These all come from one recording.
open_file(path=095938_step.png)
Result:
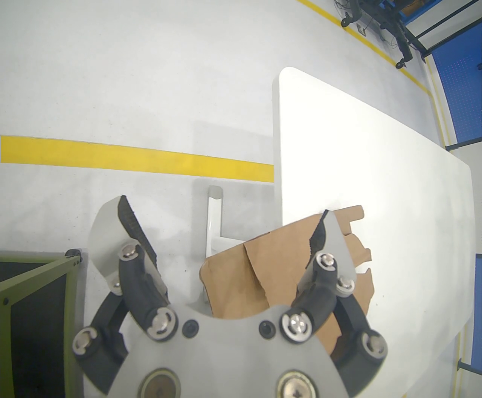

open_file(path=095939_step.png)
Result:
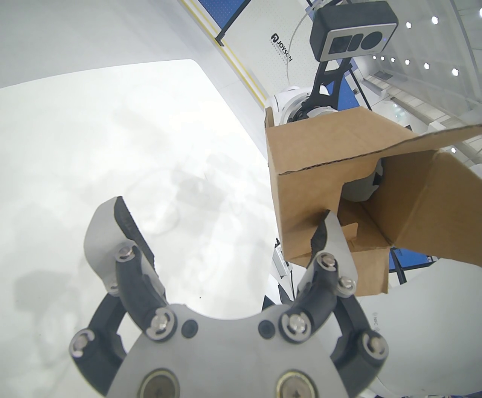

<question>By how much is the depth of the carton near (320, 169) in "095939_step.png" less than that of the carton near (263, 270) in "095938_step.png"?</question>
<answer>8.7 centimetres.</answer>
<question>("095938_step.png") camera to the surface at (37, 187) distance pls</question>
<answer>~58.4 centimetres.</answer>
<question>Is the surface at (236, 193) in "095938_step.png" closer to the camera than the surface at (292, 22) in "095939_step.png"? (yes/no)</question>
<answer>Yes.</answer>
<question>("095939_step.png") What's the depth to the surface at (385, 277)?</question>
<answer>~13.7 centimetres.</answer>
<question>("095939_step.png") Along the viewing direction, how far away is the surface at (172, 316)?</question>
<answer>~5.7 centimetres.</answer>
